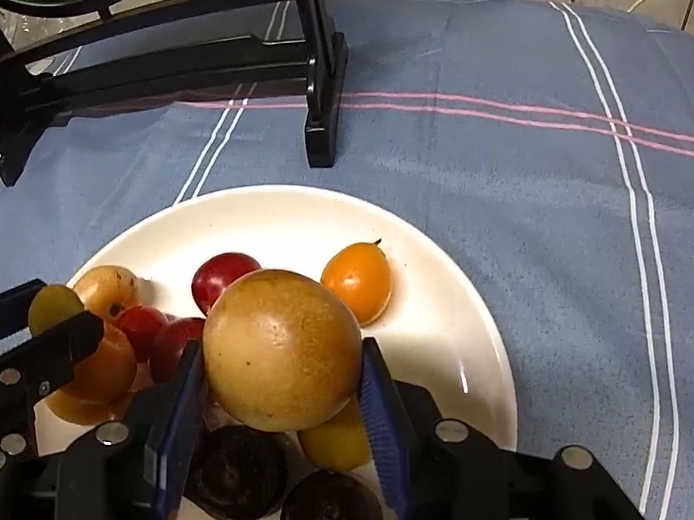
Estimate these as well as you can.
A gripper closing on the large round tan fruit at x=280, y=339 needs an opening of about 0.041 metres.
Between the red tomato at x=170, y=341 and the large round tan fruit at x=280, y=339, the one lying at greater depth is the red tomato.
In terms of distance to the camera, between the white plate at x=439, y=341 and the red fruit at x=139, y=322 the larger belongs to the red fruit.
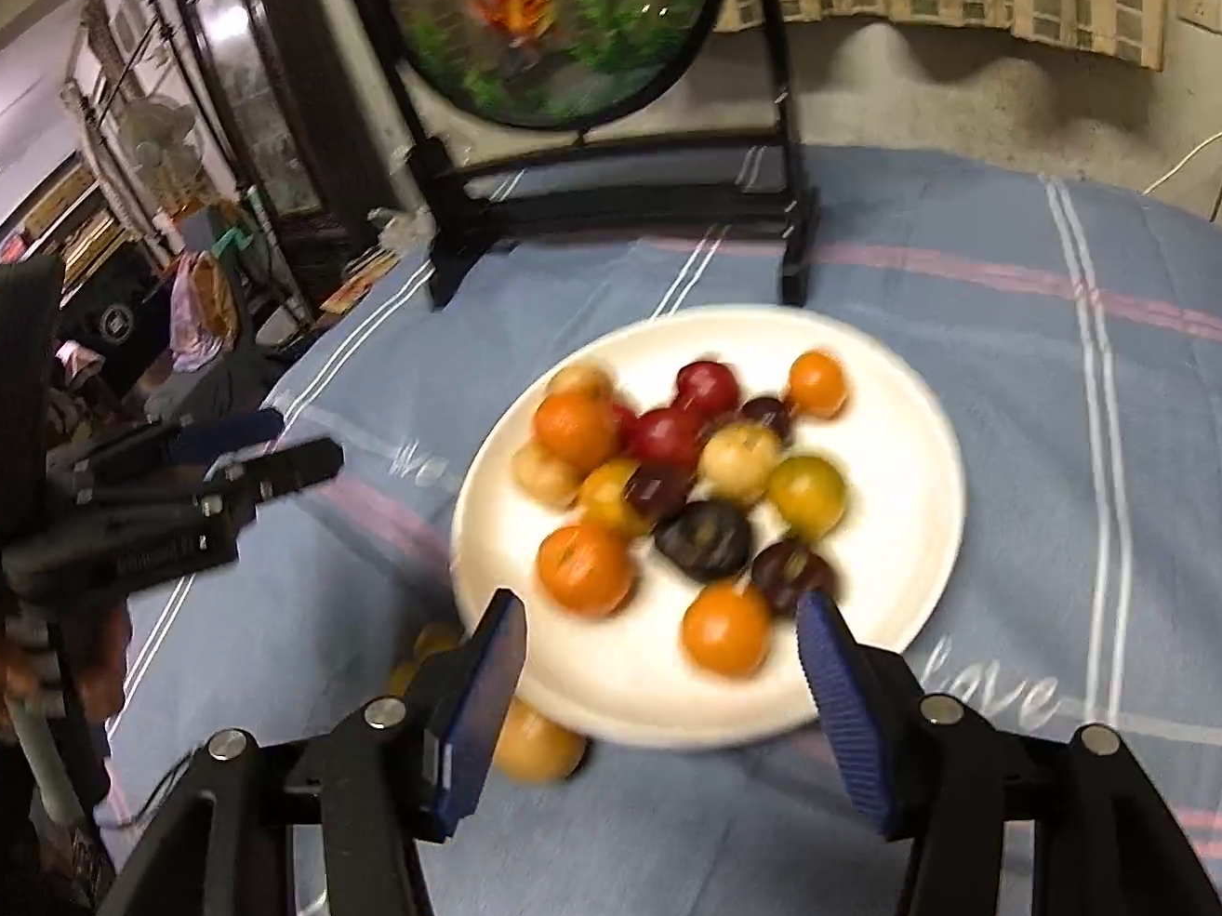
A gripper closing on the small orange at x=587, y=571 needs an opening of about 0.045 metres.
